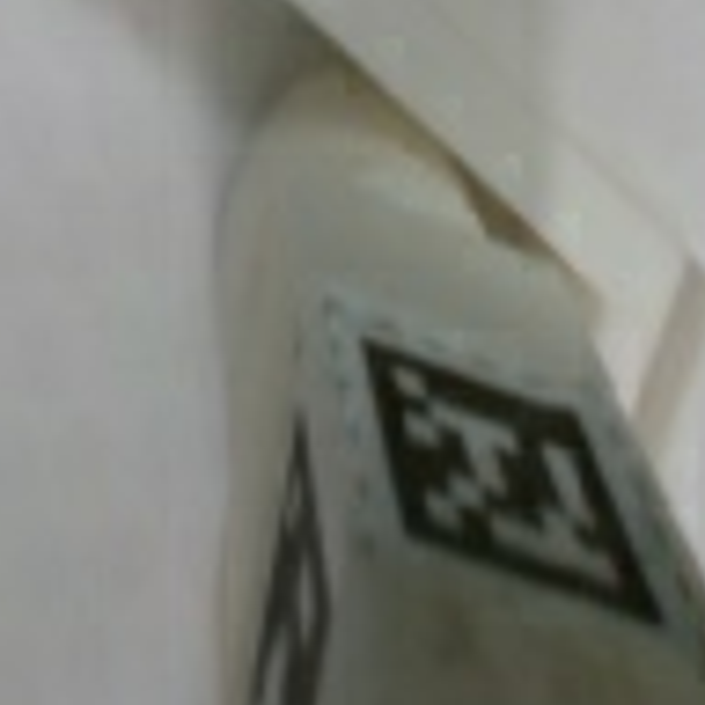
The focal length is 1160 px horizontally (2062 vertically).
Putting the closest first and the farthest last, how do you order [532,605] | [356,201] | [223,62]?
1. [532,605]
2. [356,201]
3. [223,62]

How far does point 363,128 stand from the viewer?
0.132 m

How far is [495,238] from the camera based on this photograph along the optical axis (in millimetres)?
127

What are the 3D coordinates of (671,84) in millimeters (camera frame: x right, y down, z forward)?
(34, -16, 123)

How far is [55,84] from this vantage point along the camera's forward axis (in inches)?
5.55

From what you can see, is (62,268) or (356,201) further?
(62,268)

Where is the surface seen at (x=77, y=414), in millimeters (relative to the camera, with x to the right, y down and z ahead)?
(-36, 5, 151)

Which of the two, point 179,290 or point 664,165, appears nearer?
point 664,165

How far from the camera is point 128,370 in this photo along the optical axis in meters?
0.150

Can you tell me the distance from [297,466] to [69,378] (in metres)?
0.064

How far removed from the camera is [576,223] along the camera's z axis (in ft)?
0.411

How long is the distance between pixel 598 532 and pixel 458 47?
4.1 cm

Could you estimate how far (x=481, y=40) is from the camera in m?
0.119

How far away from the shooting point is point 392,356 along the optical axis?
0.322 feet

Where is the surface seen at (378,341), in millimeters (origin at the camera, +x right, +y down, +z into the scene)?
(2, -1, 99)

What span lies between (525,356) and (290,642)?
0.030 m

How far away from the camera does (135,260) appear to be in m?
0.147

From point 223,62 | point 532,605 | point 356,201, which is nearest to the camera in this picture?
point 532,605

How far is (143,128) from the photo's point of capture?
144 millimetres

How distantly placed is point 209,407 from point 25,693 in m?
0.034

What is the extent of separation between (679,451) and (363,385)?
0.179 feet

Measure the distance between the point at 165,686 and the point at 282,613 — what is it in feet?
0.240

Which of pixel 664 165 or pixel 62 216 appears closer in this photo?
pixel 664 165
